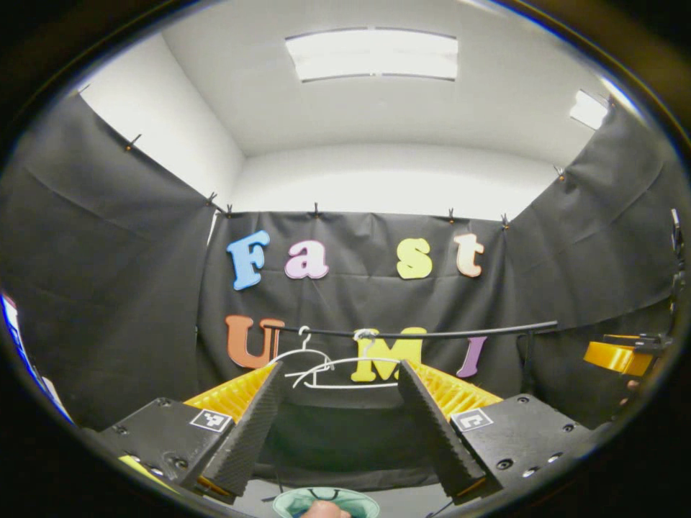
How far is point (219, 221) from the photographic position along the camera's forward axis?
1.217 metres

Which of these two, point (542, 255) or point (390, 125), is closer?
point (542, 255)

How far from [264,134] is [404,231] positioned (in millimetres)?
2180

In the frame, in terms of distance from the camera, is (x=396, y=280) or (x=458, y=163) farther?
(x=458, y=163)

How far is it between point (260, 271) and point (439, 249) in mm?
896

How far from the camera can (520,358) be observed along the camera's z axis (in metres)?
0.748

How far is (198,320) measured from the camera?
3.070 ft

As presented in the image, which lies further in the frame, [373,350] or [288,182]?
[288,182]

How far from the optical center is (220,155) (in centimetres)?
201.8

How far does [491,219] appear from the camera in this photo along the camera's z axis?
1054 millimetres

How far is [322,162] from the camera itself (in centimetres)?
220.2

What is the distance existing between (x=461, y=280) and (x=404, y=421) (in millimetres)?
792

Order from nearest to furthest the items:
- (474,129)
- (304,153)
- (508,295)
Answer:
(508,295), (474,129), (304,153)

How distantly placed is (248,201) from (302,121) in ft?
3.730

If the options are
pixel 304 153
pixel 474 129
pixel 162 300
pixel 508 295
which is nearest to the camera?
pixel 162 300

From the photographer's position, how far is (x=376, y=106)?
1771 millimetres

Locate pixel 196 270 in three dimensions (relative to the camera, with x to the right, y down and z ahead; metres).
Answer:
(-0.762, 0.060, 1.001)

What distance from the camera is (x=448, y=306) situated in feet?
3.090

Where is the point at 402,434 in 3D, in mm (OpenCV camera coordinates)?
(265, 914, 736)

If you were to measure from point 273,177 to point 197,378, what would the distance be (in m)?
2.179

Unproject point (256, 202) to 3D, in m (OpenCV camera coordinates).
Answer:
(-0.891, -0.648, 2.125)

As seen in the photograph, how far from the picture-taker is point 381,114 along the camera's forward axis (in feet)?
6.067

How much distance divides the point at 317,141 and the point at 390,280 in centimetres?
212.1
